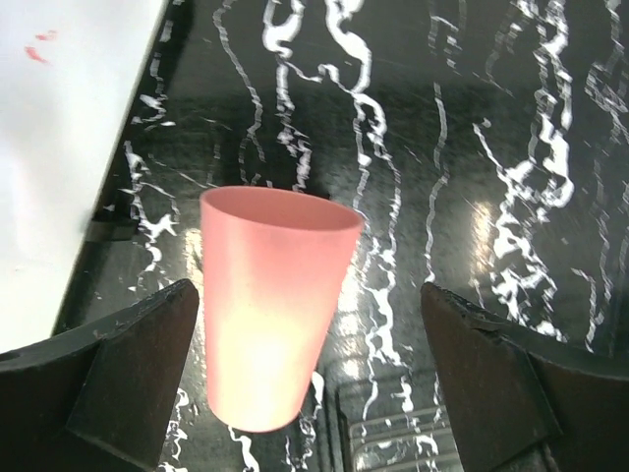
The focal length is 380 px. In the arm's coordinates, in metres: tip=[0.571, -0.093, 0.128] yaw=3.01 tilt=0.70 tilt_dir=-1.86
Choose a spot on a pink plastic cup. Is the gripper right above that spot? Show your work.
Pink plastic cup: pixel (278, 246)
Where the gripper would land: (303, 270)
Gap right in the picture ≈ -0.011 m
Gap up in the picture ≈ 0.013 m
Picture right, in the arm's axes = (cos(yaw), sin(yaw)) = (cos(3.01), sin(3.01)) = (-0.991, 0.131)
Picture up, in the arm's axes = (-sin(yaw), cos(yaw)) = (-0.131, -0.991)
Move = gap right * picture right + gap up * picture up = -0.011 * (-0.991, 0.131) + 0.013 * (-0.131, -0.991) = (0.009, -0.014) m
New position = tip + move = (0.571, -0.093) + (0.009, -0.014) = (0.580, -0.107) m
Distance to move = sqrt(0.009^2 + (-0.014)^2) = 0.017 m
Lined up (within 0.02 m)? 0.017 < 0.02, so yes
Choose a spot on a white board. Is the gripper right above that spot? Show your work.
White board: pixel (73, 54)
Where the gripper would land: (303, 270)
Gap right in the picture ≈ -0.104 m
Gap up in the picture ≈ 0.097 m
Picture right, in the arm's axes = (cos(yaw), sin(yaw)) = (cos(3.01), sin(3.01)) = (-0.991, 0.131)
Picture up, in the arm's axes = (-sin(yaw), cos(yaw)) = (-0.131, -0.991)
Move = gap right * picture right + gap up * picture up = -0.104 * (-0.991, 0.131) + 0.097 * (-0.131, -0.991) = (0.090, -0.110) m
New position = tip + move = (0.571, -0.093) + (0.090, -0.110) = (0.661, -0.203) m
Distance to move = sqrt(0.090^2 + (-0.110)^2) = 0.142 m
Lined up (within 0.02 m)? 0.142 >= 0.02, so no
